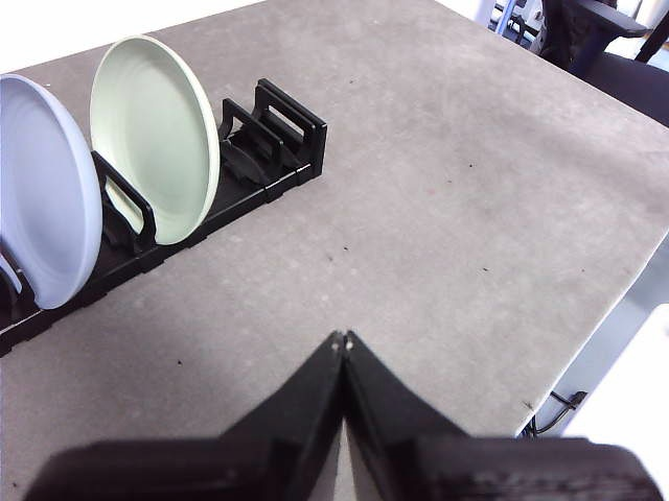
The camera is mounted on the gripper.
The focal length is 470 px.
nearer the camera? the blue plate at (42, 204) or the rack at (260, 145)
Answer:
the blue plate
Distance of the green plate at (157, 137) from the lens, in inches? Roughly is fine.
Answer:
approx. 19 in
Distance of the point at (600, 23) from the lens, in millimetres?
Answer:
approx. 1213 mm
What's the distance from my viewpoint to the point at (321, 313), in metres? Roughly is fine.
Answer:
approx. 0.49 m
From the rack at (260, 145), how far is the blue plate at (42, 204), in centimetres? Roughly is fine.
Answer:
approx. 25 cm
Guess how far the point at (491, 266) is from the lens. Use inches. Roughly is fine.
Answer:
approx. 22 in
